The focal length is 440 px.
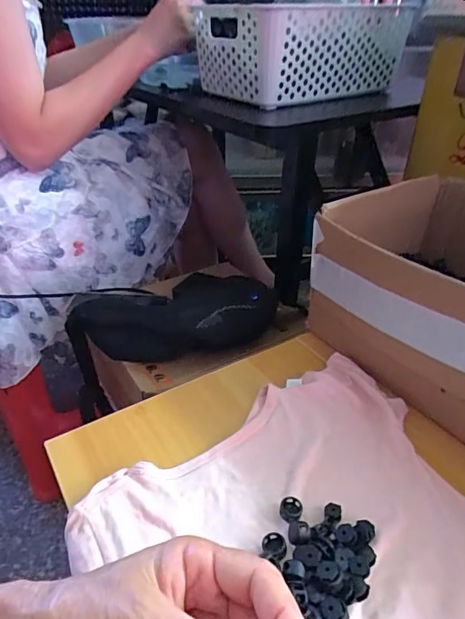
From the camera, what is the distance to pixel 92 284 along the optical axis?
76.1 cm

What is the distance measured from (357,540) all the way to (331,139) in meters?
0.519

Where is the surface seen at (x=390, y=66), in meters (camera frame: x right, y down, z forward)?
(0.238, -0.365, 0.697)

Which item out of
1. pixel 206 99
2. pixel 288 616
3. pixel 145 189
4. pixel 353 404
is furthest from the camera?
pixel 145 189

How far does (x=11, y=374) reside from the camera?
2.379 ft

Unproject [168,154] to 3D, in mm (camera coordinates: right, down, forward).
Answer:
(-126, -303, 887)

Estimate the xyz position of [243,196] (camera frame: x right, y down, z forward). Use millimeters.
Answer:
(35, -360, 1440)

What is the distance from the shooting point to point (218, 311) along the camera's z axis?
1.911 feet

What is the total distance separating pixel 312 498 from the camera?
341 millimetres

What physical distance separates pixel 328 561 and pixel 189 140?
34.02 inches

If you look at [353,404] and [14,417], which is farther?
[14,417]

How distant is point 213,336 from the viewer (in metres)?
0.585

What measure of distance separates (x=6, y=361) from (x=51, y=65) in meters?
0.591

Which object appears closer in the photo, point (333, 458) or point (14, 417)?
point (333, 458)

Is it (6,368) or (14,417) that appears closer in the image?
(6,368)

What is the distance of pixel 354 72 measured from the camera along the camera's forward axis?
0.685 m

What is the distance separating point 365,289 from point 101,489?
0.293 metres

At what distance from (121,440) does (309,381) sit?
0.194 m

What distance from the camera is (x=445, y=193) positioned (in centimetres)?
54.3

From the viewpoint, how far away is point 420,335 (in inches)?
15.15

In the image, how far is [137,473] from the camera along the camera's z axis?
0.352 metres

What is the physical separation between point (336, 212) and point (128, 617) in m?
0.410

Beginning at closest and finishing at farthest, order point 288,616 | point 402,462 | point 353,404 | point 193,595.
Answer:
point 288,616 < point 193,595 < point 402,462 < point 353,404
